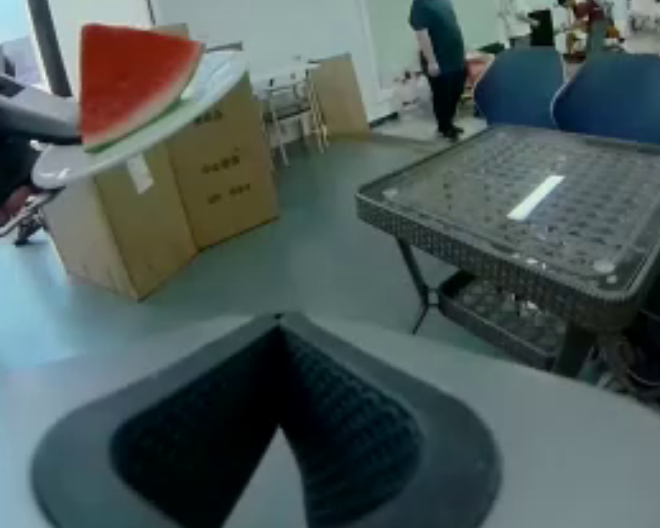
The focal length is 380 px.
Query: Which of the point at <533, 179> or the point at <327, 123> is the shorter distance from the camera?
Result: point at <533, 179>
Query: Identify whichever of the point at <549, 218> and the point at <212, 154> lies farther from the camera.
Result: point at <212, 154>
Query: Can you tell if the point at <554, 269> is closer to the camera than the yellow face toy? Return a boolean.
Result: not found
